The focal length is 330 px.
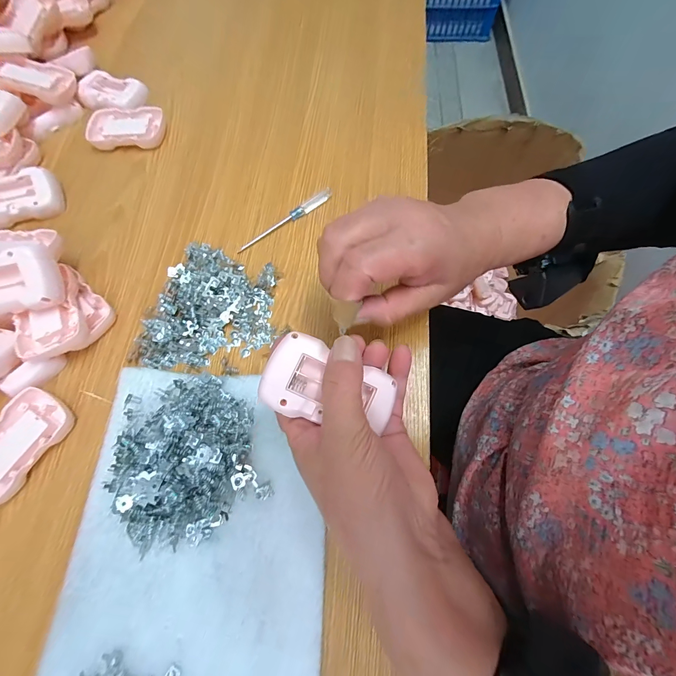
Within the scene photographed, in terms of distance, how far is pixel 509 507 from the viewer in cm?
27.0

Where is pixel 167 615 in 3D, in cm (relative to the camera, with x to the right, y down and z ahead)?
(-12.0, 19.5, 23.0)

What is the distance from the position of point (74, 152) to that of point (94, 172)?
0.05 meters

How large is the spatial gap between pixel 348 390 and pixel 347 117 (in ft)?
1.19

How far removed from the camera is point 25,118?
0.40 metres

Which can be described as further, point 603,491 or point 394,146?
point 394,146

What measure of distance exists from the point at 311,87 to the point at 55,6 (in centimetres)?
55.4

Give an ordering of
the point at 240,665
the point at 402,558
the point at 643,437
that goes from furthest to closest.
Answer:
the point at 240,665
the point at 643,437
the point at 402,558

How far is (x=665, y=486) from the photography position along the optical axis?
178 millimetres

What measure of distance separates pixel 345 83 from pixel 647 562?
1146 mm

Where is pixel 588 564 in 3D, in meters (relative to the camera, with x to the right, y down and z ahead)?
(0.152, 0.137, 0.199)

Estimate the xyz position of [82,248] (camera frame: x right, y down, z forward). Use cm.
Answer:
(-28.1, -9.8, 35.9)

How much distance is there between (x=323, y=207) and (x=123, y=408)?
276 mm

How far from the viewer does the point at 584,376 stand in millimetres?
232

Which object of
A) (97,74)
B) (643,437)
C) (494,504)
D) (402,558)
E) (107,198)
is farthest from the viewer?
(97,74)

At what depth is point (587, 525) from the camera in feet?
0.70

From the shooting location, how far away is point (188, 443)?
0.804 ft

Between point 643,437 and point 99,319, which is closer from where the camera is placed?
point 643,437

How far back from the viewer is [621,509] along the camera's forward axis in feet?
0.64

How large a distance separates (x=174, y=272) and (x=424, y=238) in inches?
10.09

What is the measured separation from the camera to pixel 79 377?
30.4cm

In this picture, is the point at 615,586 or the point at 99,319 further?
the point at 99,319

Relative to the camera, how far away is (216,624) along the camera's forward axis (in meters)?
0.23
